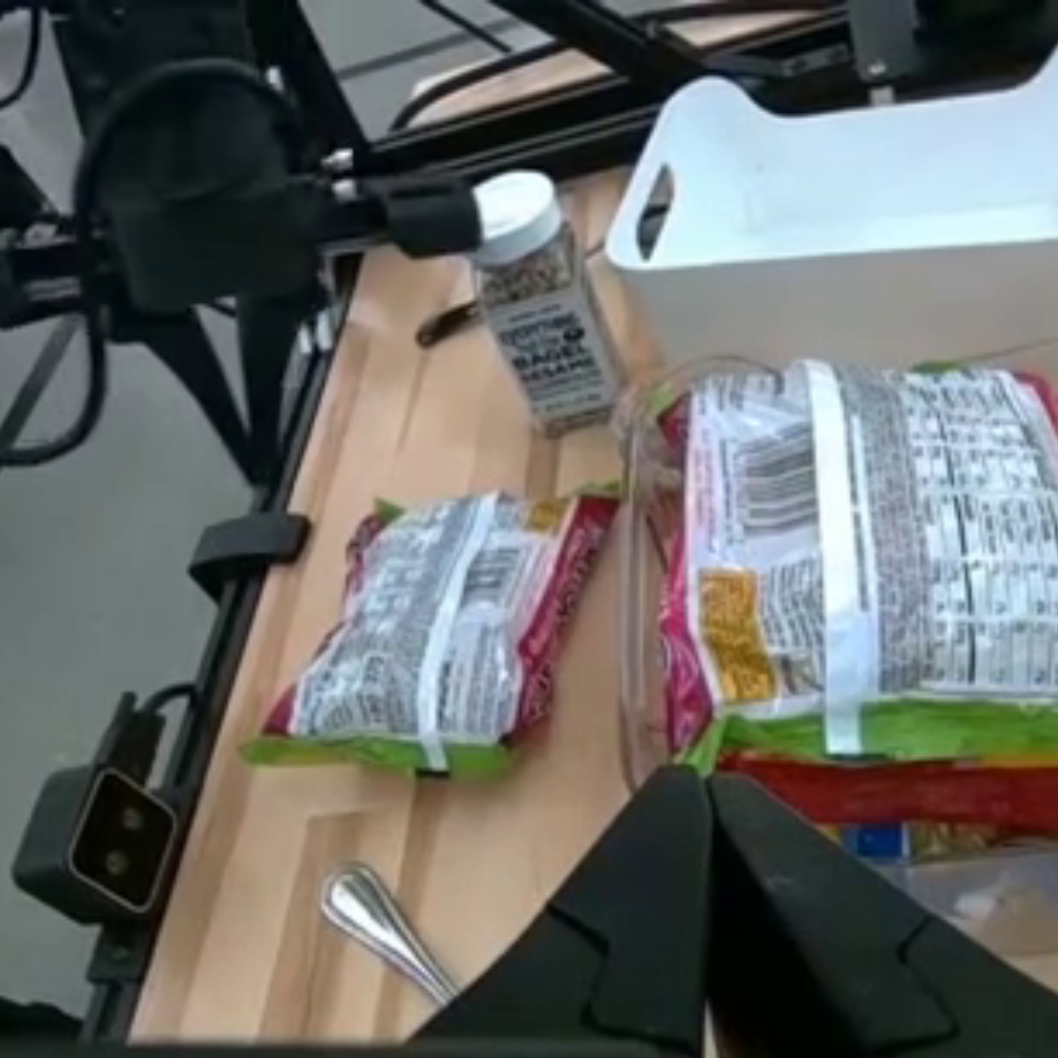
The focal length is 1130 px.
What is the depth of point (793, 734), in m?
0.254
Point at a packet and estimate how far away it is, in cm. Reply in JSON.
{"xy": [420, 693], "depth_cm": 39.1}
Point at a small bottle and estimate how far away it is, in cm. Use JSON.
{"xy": [527, 264], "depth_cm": 44.7}
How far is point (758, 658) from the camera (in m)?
0.258
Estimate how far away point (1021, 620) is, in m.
0.243
